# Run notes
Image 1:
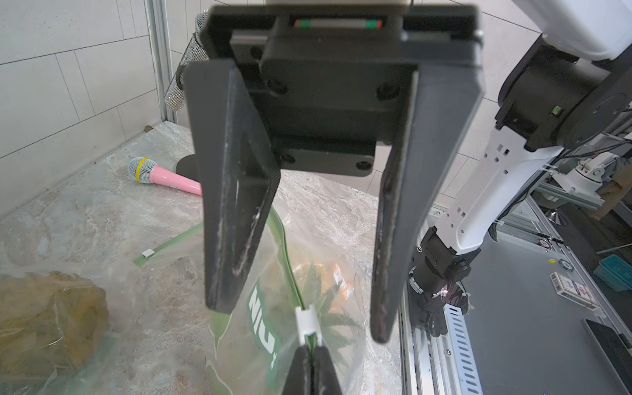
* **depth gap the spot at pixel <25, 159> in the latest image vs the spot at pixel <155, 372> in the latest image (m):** 0.131
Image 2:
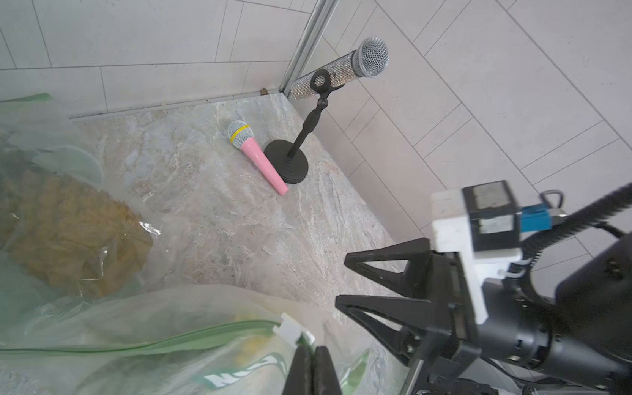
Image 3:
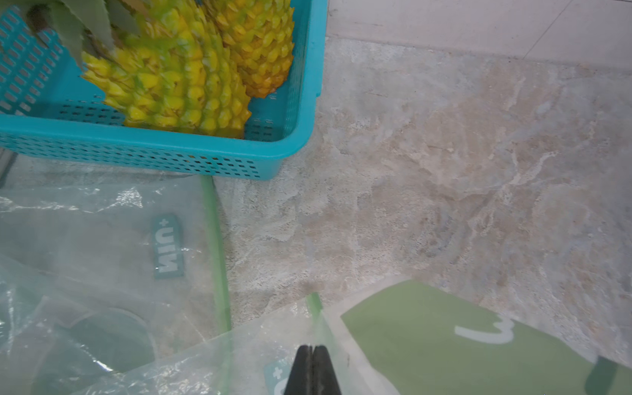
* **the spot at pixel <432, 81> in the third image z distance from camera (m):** 0.366
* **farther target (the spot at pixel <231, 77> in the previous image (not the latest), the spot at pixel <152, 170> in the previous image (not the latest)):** spot at pixel <231, 77> in the previous image (not the latest)
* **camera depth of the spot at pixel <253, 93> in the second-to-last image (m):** 0.692
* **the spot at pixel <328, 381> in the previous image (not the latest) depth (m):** 0.070
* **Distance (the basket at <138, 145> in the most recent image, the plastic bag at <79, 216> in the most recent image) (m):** 0.142
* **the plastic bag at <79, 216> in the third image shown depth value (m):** 0.253
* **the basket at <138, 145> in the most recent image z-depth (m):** 0.182
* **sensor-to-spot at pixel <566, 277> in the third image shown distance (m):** 0.274
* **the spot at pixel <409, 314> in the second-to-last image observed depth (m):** 0.188
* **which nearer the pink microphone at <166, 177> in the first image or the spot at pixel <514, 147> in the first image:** spot at pixel <514, 147> in the first image
